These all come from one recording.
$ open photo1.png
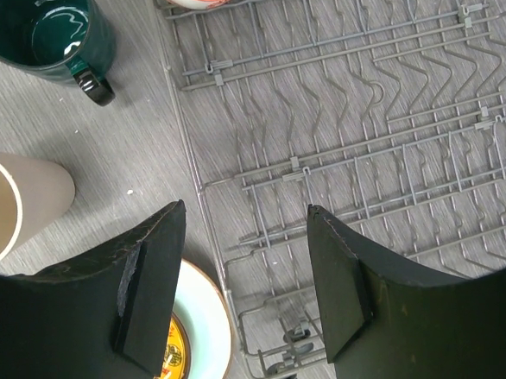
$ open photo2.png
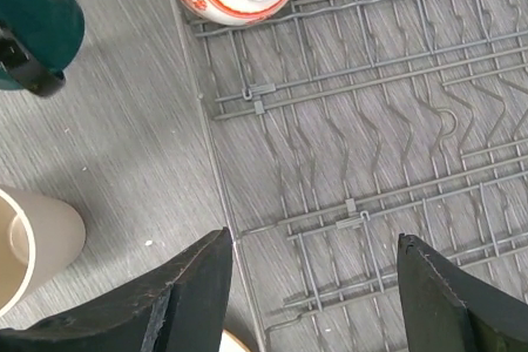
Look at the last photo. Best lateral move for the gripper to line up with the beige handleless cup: left.
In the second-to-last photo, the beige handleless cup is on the left.
